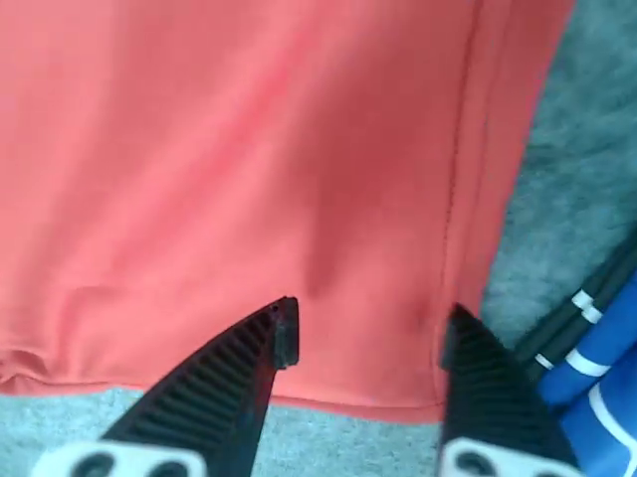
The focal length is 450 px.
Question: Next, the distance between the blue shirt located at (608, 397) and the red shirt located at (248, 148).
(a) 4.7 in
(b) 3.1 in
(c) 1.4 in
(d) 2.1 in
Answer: a

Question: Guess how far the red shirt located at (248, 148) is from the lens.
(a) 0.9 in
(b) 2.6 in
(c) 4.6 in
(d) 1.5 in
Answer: c

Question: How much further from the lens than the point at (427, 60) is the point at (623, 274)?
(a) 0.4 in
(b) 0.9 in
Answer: b

